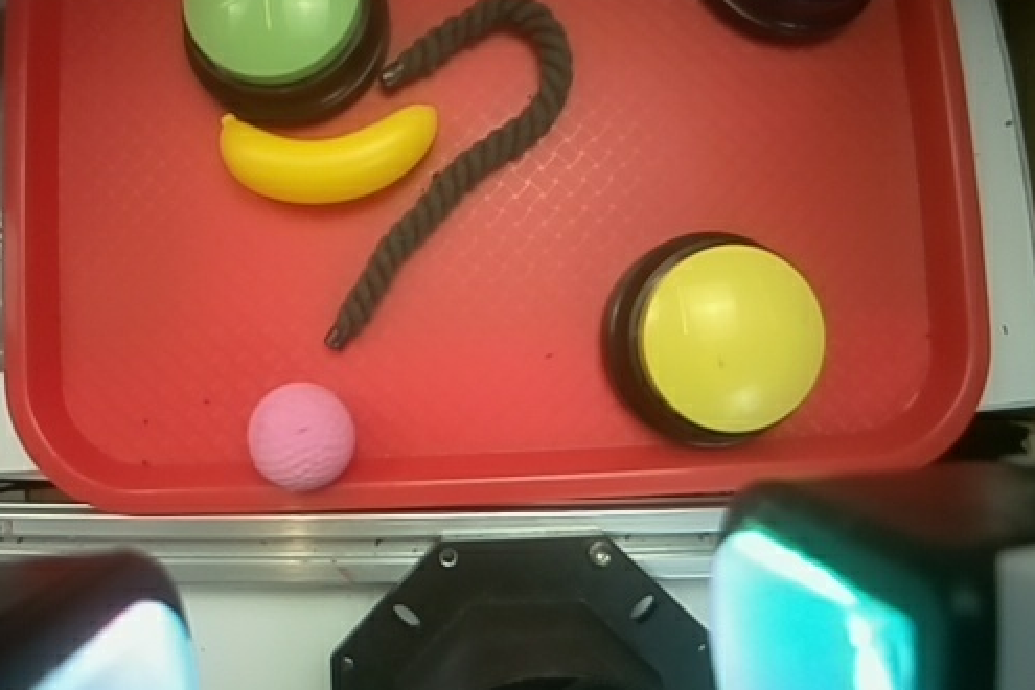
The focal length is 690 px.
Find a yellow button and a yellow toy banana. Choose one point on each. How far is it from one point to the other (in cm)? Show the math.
Yellow button: pixel (724, 337), depth ≈ 26.2 cm
Yellow toy banana: pixel (329, 159), depth ≈ 28.8 cm
Gap across the image ≈ 17.3 cm
Depth gap = 28.8 - 26.2 = 2.6 cm
Total distance = √(gap across the image² + depth gap²) = √(17.3² + 2.6²) = 17.5 cm
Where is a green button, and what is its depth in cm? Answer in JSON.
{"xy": [277, 9], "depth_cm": 27.1}
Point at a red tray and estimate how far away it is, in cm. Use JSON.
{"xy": [74, 356], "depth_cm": 30.2}
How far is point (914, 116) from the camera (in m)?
0.30
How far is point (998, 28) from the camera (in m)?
0.32
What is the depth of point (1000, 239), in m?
0.31
